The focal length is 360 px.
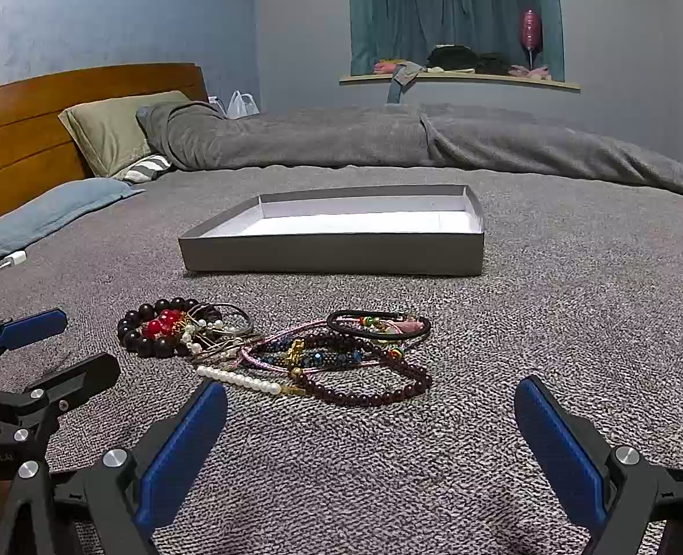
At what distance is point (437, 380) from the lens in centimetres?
17.2

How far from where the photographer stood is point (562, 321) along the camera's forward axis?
201 mm

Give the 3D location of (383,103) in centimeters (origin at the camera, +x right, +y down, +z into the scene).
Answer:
(26.5, -117.1, 220.0)

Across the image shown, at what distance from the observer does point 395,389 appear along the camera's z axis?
0.17 meters

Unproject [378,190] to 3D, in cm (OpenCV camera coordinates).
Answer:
(4.7, -11.3, 45.6)

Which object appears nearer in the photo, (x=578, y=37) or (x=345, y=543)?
(x=345, y=543)

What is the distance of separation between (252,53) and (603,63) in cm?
244.3

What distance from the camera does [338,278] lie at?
0.29 m

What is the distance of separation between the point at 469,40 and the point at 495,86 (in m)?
0.72

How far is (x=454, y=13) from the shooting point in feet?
7.10

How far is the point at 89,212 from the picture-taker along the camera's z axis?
31.38 inches

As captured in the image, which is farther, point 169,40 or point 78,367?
point 169,40

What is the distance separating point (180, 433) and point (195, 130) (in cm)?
133.1

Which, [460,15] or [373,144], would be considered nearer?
[373,144]

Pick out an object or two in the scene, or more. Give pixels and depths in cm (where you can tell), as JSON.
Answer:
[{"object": "curved brown wooden headboard", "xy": [23, 130]}, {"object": "olive-green pillow", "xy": [116, 130], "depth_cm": 110.3}]

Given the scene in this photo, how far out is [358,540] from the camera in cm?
11.1

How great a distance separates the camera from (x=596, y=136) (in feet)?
2.05

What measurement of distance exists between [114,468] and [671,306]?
32.5cm
